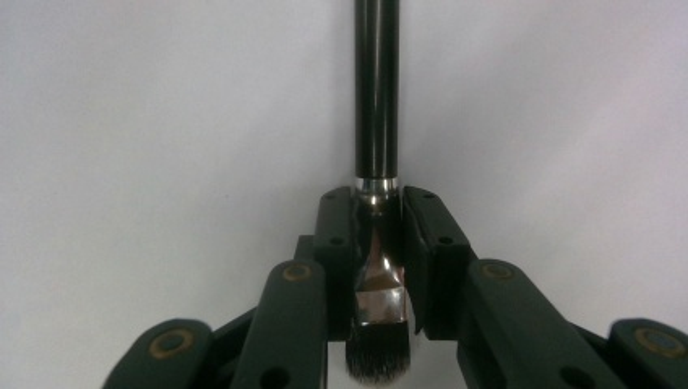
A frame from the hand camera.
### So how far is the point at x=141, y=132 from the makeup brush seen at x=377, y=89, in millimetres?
67

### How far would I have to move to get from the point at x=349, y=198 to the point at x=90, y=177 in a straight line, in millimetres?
75

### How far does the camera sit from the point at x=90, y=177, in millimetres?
99

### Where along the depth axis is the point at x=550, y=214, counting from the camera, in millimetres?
112

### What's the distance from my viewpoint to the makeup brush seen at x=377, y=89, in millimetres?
78

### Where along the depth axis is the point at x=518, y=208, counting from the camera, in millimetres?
110

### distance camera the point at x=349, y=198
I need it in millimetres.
87

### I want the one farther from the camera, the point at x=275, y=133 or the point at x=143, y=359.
point at x=275, y=133

